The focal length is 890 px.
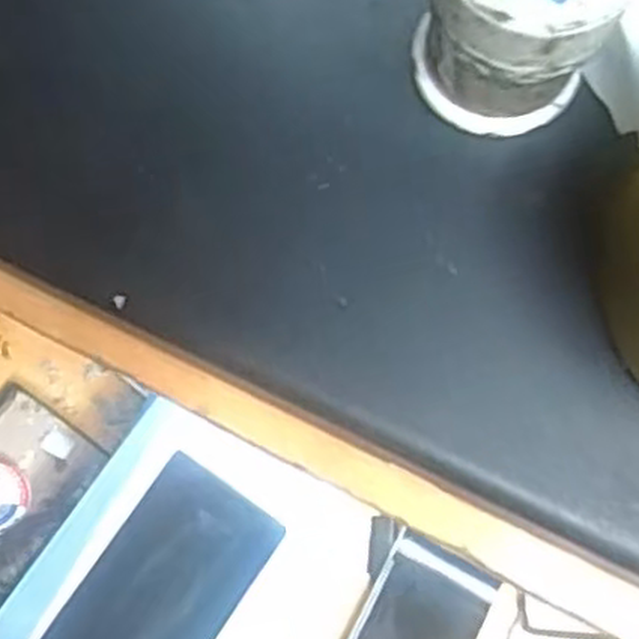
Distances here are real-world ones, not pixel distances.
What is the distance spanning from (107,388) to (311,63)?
1.444 ft

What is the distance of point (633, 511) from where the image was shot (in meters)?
0.171

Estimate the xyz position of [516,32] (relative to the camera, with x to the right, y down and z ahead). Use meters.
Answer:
(0.032, -0.047, 0.144)

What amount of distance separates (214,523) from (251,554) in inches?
0.92

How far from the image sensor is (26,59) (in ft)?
0.626

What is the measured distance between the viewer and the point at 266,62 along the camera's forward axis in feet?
0.637

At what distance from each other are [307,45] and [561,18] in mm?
65

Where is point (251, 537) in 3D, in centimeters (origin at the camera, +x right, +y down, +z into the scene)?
(-3.4, 10.7, 44.5)

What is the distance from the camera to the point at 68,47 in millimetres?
192

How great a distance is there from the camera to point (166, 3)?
0.636ft

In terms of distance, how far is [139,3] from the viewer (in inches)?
7.61

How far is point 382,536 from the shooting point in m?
0.565

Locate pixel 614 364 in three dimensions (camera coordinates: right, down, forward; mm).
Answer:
(56, 8, 174)

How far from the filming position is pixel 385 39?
0.189m

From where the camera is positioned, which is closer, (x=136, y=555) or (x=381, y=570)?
(x=136, y=555)

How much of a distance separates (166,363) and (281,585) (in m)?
0.399

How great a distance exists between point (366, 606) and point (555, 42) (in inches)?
18.51

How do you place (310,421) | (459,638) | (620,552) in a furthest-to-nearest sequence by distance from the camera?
(459,638) → (310,421) → (620,552)

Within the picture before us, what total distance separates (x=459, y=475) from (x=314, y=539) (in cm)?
40.4

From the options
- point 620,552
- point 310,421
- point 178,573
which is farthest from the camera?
point 178,573

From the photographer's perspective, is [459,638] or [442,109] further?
[459,638]

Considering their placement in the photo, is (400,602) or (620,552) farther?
(400,602)

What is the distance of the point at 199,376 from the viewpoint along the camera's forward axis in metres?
0.194
